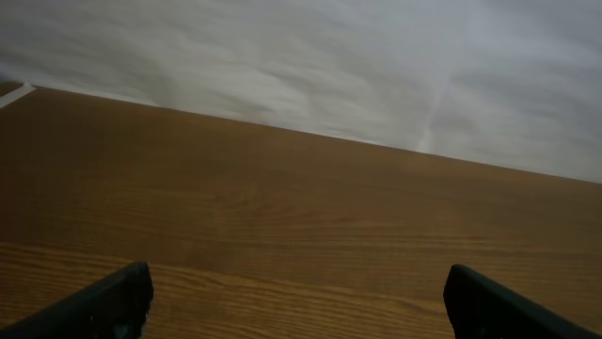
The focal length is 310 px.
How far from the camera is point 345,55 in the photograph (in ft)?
1.854

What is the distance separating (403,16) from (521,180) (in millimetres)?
412

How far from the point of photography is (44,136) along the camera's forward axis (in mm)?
467

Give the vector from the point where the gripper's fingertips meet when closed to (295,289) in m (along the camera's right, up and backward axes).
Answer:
(0.001, -0.083, -0.208)

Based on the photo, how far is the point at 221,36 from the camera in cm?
55.4

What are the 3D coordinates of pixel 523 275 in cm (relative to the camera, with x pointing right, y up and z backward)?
(28.7, -13.1, -37.8)

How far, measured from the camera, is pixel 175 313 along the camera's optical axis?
0.262m

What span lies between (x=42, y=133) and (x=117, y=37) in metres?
0.216

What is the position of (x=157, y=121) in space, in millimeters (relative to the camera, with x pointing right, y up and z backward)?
(-258, 91, -573)

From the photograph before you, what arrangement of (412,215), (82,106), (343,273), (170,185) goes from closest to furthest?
(343,273), (170,185), (412,215), (82,106)

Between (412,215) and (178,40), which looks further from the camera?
(178,40)

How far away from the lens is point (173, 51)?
56.8 centimetres

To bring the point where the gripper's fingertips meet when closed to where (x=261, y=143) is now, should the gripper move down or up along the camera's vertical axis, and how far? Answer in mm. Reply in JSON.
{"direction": "up", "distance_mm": 86}

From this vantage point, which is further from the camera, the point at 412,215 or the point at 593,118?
the point at 593,118

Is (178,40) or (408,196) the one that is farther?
(178,40)

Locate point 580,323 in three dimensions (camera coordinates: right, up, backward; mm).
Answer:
(308, -165, -327)

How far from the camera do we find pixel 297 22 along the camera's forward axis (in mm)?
538

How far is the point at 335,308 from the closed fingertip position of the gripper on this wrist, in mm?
222

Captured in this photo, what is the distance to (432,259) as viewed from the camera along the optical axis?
0.375m

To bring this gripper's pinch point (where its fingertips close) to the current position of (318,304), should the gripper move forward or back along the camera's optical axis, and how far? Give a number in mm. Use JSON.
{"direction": "forward", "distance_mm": 197}

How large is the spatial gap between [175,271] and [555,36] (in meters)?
0.703

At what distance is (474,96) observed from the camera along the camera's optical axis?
59.3cm

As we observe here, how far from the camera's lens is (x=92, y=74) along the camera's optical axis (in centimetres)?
59.5

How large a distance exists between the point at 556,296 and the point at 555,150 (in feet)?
1.390

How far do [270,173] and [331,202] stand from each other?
0.355 ft

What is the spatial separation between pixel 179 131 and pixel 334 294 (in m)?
0.405

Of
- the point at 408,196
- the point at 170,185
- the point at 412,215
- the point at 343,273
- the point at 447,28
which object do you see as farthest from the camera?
the point at 447,28
